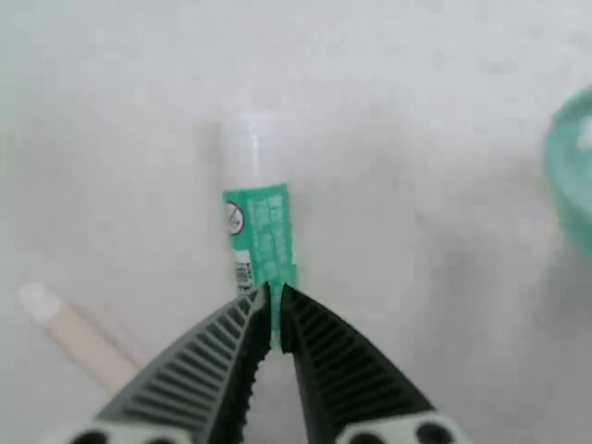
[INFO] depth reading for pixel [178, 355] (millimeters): 98
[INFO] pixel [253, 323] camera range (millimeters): 112
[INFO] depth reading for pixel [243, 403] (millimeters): 99
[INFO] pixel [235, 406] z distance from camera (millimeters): 93
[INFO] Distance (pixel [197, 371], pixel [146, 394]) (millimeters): 11
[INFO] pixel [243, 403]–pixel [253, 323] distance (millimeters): 20
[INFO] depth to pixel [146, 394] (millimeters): 88
